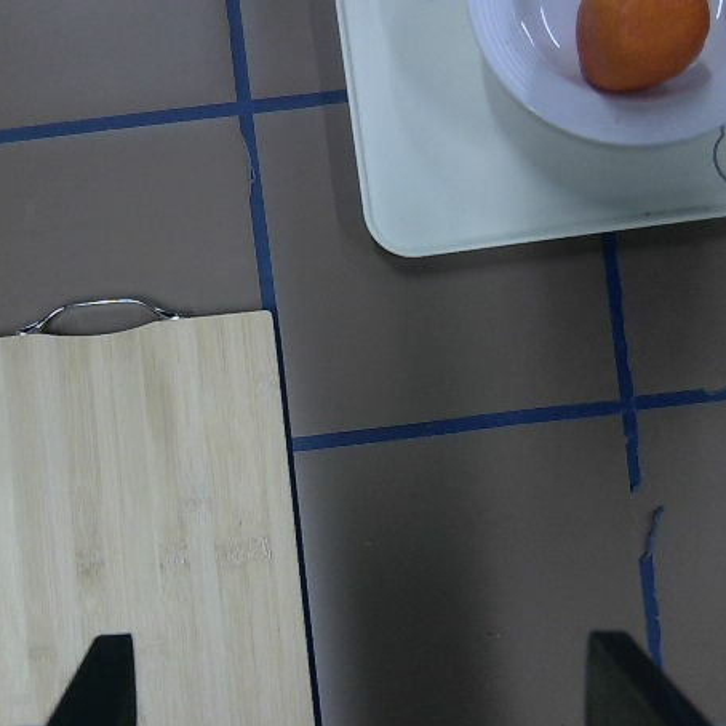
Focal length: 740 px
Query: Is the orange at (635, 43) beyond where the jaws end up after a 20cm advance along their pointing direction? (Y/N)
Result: Y
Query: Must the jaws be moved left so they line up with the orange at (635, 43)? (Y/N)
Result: N
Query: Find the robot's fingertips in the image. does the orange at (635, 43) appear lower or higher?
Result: higher
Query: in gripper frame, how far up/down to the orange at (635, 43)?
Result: up 23.2cm
